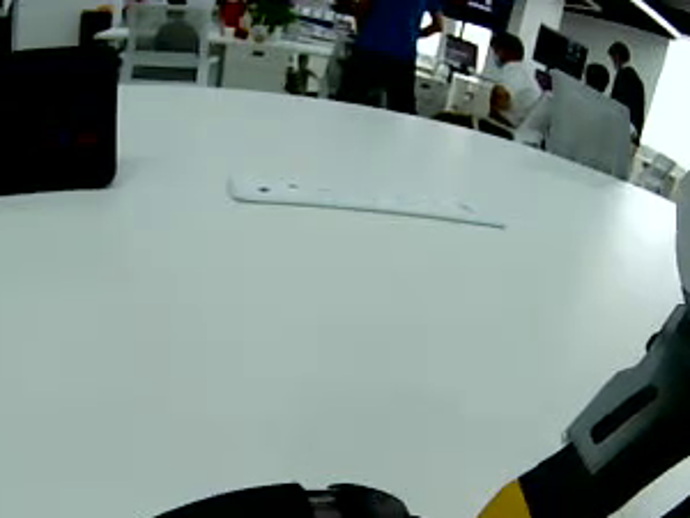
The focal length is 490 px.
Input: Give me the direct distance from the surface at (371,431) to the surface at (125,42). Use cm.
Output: Approximately 295.8 cm.
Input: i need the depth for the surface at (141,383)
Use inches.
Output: Roughly 8.0 in.
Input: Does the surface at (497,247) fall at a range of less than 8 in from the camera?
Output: No
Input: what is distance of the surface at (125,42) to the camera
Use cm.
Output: Maybe 249.6 cm.
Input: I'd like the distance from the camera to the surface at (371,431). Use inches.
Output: That's 8.3 in.
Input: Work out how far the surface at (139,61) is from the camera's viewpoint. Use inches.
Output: That's 96.9 in.
